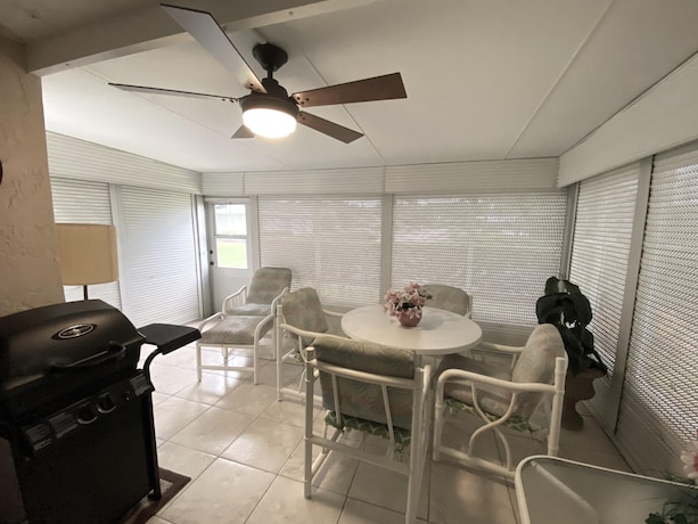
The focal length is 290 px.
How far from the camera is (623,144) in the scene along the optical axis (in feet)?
6.03

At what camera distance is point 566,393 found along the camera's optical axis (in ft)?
6.82

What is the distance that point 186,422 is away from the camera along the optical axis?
2.15 meters

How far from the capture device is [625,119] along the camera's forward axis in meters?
1.79

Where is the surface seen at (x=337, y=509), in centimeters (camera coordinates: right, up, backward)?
(-6, -130, -151)

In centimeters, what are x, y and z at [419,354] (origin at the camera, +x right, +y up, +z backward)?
(42, -56, -172)

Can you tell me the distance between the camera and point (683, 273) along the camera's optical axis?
151 cm

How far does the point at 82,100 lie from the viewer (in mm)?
1830

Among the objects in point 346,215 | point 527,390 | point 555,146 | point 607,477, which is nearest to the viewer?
point 607,477

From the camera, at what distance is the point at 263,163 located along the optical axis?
11.5 ft

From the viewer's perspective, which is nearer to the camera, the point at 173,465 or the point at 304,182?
the point at 173,465

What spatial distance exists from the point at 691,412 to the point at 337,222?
3.29m

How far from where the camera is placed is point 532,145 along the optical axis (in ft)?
8.48

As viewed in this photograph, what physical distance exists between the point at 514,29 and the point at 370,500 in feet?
7.51

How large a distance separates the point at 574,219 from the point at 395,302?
221cm

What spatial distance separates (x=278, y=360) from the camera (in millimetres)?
2368

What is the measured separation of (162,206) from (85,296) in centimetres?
258

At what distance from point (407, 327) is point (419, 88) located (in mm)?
1519

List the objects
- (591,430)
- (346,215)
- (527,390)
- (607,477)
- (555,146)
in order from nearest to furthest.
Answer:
1. (607,477)
2. (527,390)
3. (591,430)
4. (555,146)
5. (346,215)

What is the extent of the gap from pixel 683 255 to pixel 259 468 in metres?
2.65

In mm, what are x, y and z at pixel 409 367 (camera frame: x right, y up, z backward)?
(263, -461, -1260)

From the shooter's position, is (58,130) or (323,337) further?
(58,130)

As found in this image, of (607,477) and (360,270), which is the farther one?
(360,270)
